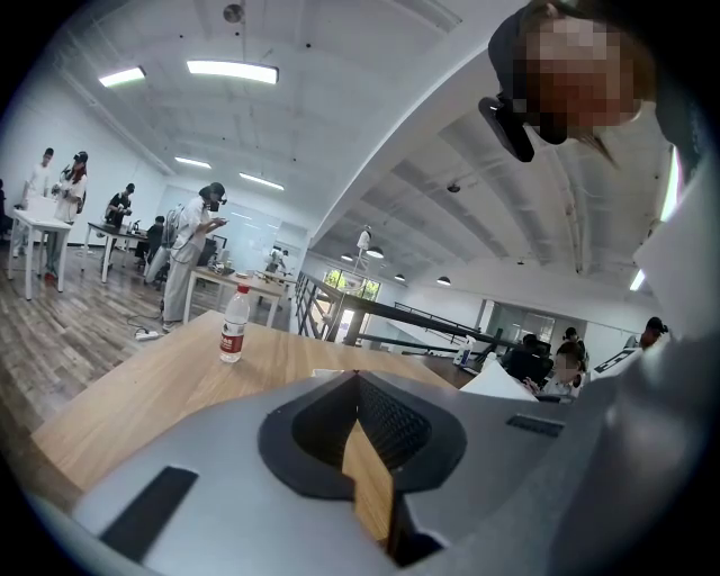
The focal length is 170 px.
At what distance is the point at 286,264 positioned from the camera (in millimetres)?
4978

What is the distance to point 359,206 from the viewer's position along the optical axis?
15.368ft

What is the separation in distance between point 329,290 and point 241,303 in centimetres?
101.8

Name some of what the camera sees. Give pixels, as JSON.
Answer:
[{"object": "upright clear bottle", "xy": [233, 326]}]

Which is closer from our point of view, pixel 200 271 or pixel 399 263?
pixel 200 271

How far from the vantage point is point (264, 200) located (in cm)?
437.8

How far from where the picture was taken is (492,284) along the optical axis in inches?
187.92

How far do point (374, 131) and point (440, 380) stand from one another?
3512 mm

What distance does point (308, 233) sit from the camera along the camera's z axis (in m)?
5.10

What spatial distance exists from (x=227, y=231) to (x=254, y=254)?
103.7cm

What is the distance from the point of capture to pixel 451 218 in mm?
3909

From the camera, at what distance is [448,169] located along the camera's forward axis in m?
2.50

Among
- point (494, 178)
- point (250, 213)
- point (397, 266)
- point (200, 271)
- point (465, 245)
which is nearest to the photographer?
point (200, 271)

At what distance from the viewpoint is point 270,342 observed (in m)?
0.62

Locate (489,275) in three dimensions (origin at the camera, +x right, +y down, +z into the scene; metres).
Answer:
(4.467, -0.461, 4.878)

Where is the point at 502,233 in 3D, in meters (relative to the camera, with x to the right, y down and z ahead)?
(3.852, -1.473, 3.600)

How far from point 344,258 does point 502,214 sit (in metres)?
5.07

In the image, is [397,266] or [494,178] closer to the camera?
[494,178]
